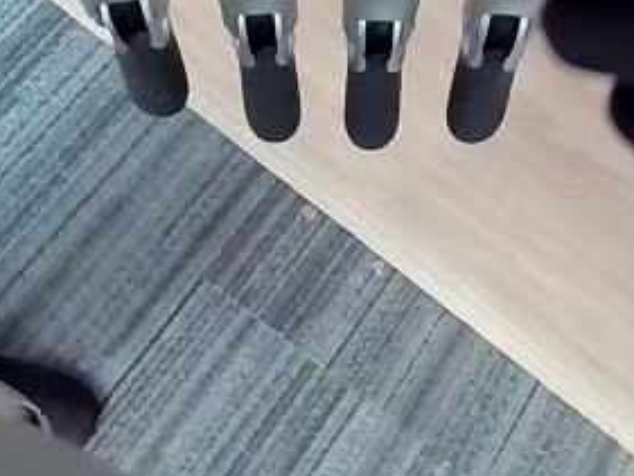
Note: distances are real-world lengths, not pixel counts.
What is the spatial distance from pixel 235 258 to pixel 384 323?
0.480 feet

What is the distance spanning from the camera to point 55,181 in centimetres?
58.4

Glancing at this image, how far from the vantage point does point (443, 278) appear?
0.60 meters

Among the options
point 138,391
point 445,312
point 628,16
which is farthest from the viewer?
point 445,312

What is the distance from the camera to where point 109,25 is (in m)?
0.13

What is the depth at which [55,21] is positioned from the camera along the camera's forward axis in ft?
2.01

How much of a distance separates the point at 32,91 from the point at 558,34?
0.60 m

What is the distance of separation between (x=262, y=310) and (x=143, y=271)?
0.346ft

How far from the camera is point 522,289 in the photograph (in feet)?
1.94

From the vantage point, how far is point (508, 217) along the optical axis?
1.969 feet

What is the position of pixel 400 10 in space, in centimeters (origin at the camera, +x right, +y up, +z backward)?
(1.5, 4.1, -12.4)

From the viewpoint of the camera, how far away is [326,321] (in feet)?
1.99

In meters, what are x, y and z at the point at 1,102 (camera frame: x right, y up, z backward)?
(-0.261, 0.112, -0.588)

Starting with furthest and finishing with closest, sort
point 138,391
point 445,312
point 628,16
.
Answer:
point 445,312 → point 138,391 → point 628,16

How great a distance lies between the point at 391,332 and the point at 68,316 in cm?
27.4

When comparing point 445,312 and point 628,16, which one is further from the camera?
point 445,312

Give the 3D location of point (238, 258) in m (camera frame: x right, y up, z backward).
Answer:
(-0.068, -0.017, -0.602)

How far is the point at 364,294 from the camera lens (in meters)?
0.62

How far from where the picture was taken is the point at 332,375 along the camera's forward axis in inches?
23.59

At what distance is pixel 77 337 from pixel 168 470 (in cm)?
13.0

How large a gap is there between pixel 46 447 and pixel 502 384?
52.8 centimetres
